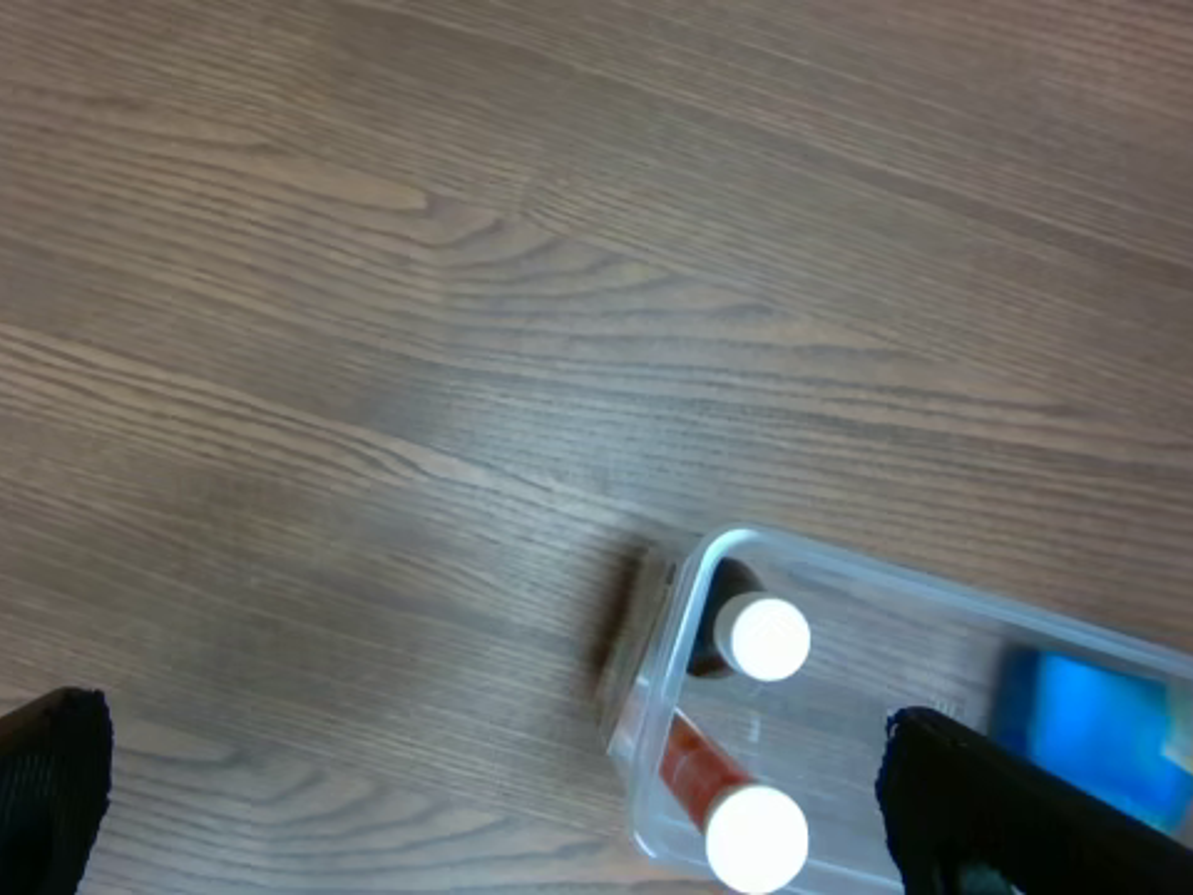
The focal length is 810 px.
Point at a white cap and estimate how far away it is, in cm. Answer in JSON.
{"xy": [756, 831], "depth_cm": 26.2}
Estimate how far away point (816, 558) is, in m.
0.416
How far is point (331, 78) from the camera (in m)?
0.404
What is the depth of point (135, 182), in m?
0.390
